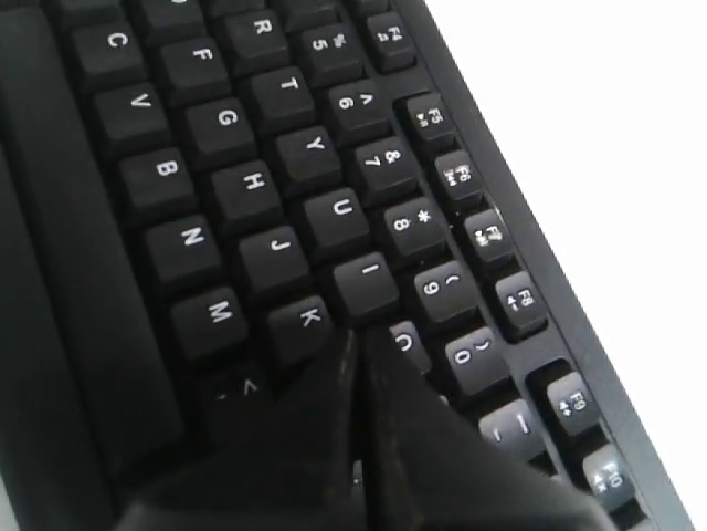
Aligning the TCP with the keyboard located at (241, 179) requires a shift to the left.
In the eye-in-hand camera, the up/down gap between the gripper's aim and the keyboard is 4.0 cm up.
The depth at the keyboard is 13.8 cm.
